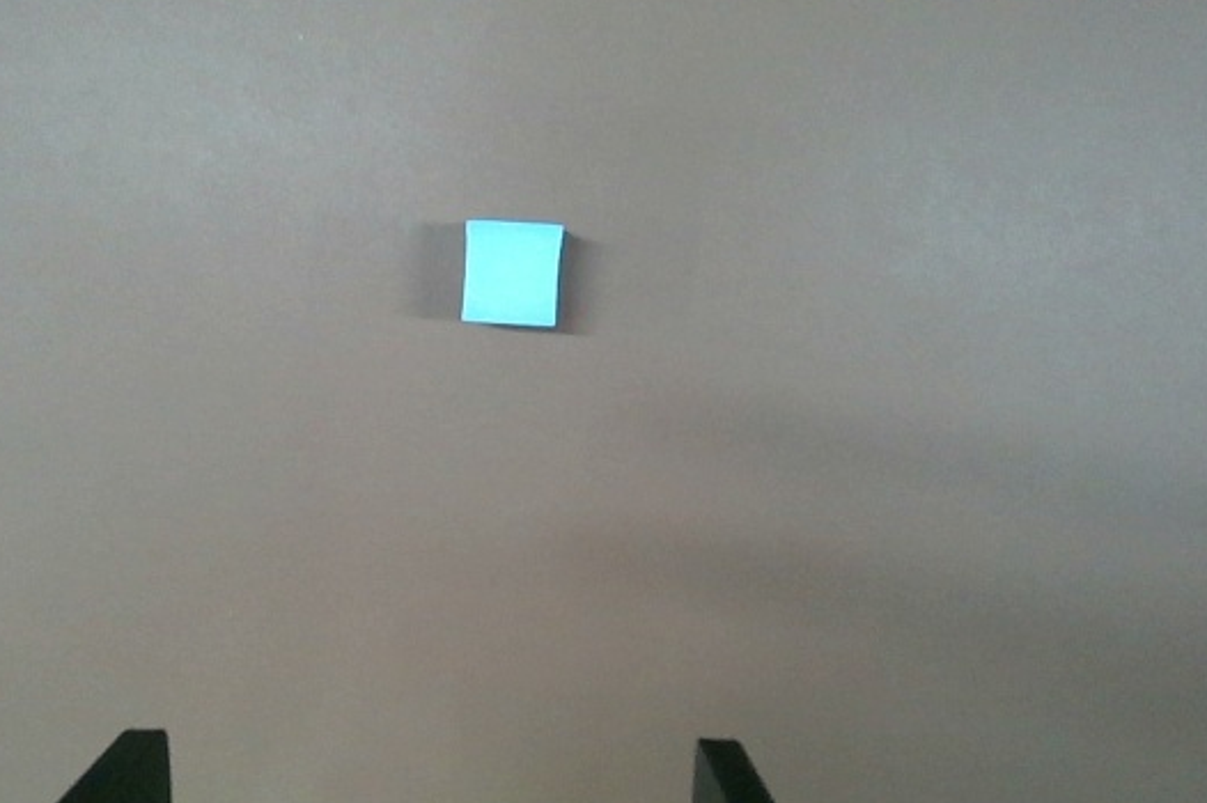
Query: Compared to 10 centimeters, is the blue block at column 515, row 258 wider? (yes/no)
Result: No
